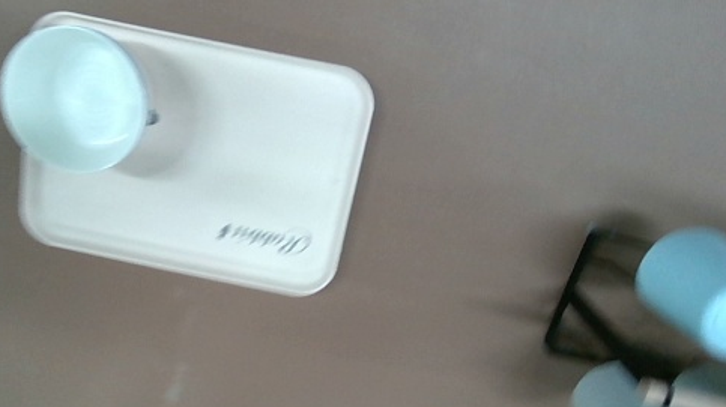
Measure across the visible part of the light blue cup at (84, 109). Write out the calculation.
True span ≈ 12.2 cm
Endpoints: (18, 43), (128, 153)
Apparent span = √((128 - 18)² + (153 - 43)²) = 156 px
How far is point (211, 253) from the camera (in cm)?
57.1
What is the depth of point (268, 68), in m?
0.512
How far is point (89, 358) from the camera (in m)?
0.618
